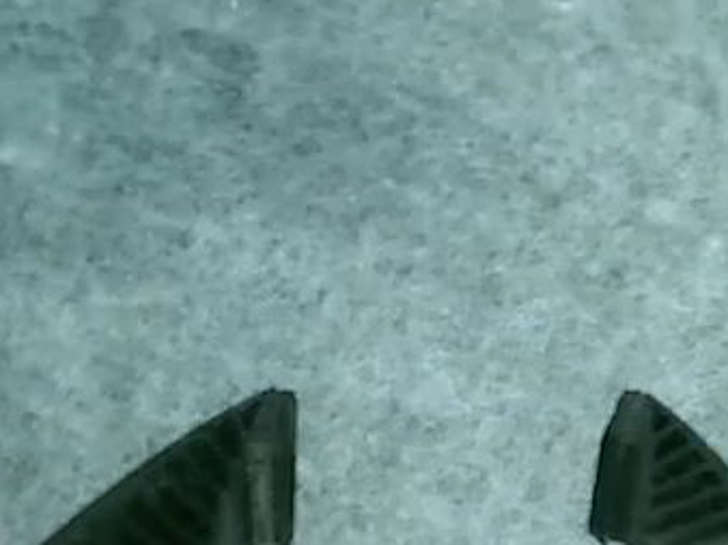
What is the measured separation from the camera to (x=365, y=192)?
157 mm

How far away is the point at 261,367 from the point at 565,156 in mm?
61

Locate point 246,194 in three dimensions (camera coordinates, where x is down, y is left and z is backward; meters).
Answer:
(-0.013, 0.019, -0.157)

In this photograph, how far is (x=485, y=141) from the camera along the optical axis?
15.6cm

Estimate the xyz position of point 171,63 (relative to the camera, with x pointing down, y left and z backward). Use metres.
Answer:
(-0.033, 0.030, -0.153)

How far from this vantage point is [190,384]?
163mm

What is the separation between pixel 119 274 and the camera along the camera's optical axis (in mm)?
159

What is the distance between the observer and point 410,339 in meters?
0.162

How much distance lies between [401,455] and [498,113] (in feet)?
0.197

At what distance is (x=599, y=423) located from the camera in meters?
0.166

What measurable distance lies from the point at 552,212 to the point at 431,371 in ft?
0.109

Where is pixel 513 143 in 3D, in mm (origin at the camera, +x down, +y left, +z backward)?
(-21, -24, -156)

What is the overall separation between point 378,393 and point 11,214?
0.218 feet

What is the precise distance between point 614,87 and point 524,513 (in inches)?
2.91

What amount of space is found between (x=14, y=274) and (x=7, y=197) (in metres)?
0.013

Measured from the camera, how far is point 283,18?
5.96 inches

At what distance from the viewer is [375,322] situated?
161 mm

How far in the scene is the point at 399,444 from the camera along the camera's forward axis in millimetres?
166
